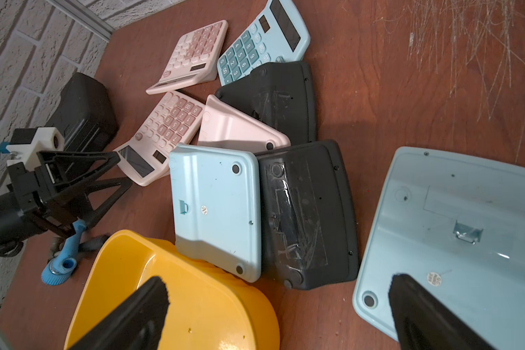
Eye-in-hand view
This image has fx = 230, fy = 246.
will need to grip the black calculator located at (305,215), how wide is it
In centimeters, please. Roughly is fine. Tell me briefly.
Looks like 8 cm.
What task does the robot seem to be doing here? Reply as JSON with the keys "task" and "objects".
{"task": "picking up or sorting items on a table", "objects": "calculators"}
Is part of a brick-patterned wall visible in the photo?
Yes, at the upper left.
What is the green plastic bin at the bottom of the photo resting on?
The bin is yellow; it's on a brown wooden surface.
